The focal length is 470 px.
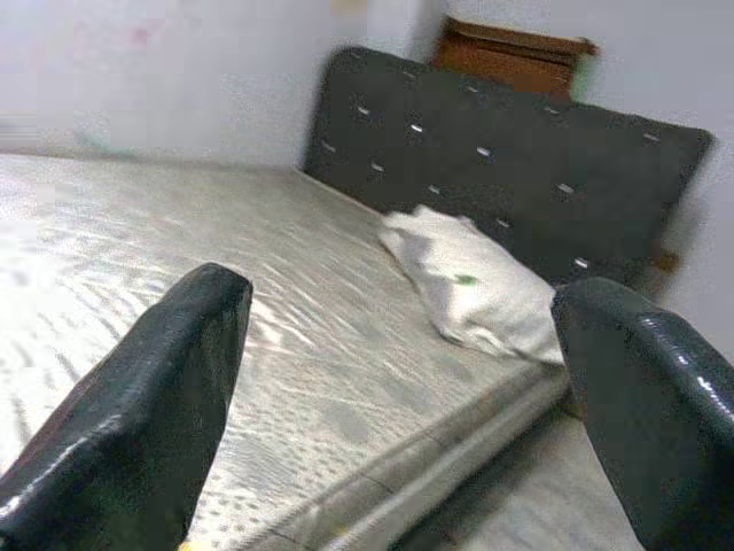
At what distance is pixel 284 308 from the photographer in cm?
88.6

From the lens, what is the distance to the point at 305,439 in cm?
60.3

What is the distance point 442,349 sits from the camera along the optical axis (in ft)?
2.994

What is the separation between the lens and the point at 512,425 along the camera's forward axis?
37.43 inches

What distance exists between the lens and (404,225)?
1326mm

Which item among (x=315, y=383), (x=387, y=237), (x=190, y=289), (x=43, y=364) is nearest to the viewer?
(x=190, y=289)

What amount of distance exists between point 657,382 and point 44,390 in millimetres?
658

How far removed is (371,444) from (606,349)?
1.929 ft

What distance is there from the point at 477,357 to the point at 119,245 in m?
0.749

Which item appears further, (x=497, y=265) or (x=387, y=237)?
(x=387, y=237)

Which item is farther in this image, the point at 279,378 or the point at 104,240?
the point at 104,240

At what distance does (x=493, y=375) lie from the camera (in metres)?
0.878

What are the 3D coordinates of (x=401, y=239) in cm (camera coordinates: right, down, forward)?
(9.6, -8.3, 129.3)

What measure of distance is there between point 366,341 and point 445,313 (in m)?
0.200

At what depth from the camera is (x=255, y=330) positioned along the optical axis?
0.792 metres

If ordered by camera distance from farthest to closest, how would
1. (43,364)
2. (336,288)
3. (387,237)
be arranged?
1. (387,237)
2. (336,288)
3. (43,364)

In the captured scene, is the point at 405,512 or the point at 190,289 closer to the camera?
the point at 190,289

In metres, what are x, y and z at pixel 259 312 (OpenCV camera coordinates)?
(-0.194, 0.078, 0.847)

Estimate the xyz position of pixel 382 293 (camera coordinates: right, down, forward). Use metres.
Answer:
(0.035, 0.055, 1.075)

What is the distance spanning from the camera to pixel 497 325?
97.0cm

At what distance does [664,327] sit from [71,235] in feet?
3.450

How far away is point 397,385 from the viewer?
766mm

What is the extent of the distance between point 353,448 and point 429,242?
0.657 metres
